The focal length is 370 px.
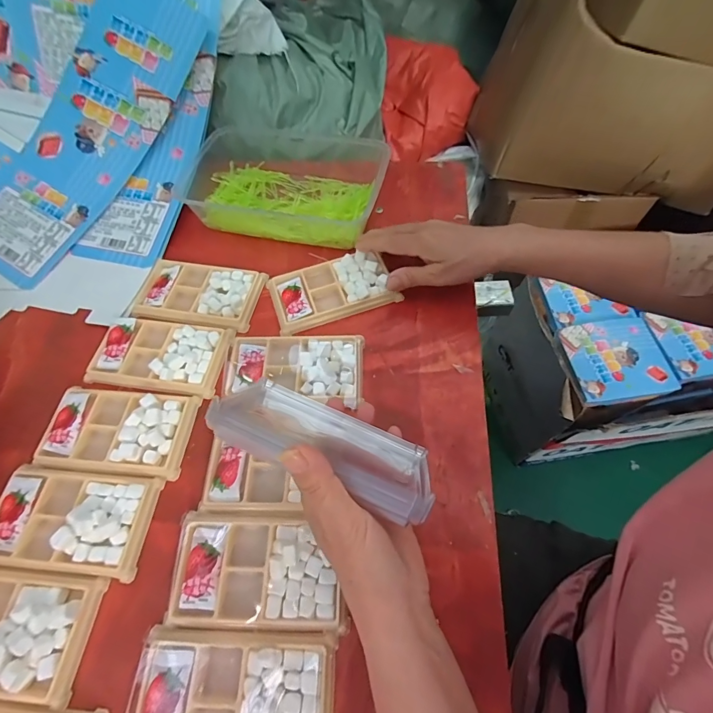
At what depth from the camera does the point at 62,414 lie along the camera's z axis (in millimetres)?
348

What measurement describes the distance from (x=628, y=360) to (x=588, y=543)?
1.245 ft

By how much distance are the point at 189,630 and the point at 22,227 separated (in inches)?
19.48

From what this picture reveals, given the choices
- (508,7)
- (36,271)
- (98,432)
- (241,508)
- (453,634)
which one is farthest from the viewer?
(508,7)

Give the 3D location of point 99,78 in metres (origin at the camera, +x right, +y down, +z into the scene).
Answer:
(-0.323, -0.350, 0.467)

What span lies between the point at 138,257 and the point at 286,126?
303 mm

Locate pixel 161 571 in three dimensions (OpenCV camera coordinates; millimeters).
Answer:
(-160, 176, 304)

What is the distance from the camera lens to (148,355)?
0.39 metres

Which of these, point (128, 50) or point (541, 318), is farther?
point (541, 318)

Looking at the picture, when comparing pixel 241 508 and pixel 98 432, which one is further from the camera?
pixel 98 432

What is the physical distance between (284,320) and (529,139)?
67.1cm

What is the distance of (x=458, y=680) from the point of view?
20.6 cm

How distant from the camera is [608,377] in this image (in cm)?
62.8

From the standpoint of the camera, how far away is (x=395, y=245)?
387mm

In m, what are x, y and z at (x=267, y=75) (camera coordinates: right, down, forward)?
(-0.129, -0.410, 0.542)

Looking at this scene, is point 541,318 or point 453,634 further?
point 541,318

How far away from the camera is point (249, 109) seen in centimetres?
53.9

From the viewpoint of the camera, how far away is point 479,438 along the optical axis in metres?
0.34

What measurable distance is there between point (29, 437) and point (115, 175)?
0.33 metres

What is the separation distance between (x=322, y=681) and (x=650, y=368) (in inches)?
26.79

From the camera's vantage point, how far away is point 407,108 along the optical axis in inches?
34.62

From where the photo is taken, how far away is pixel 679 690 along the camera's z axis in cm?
18.2

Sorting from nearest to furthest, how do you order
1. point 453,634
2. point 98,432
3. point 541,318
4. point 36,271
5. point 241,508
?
point 453,634 < point 241,508 < point 98,432 < point 36,271 < point 541,318
